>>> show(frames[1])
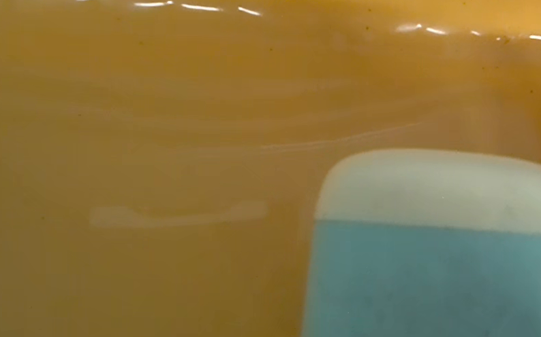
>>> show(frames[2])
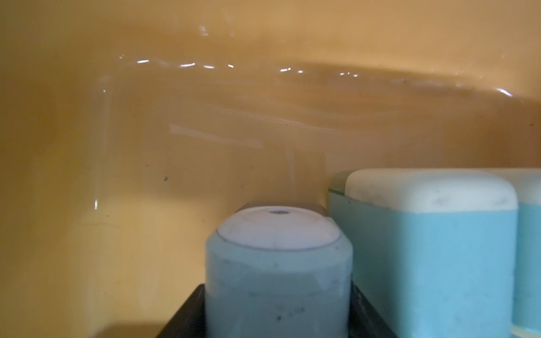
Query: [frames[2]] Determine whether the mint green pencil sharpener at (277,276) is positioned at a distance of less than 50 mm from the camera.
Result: No.
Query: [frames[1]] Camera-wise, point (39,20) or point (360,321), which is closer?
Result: point (360,321)
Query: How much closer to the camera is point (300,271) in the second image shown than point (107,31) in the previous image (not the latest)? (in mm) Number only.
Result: 104
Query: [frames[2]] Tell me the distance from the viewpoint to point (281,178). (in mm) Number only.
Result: 151
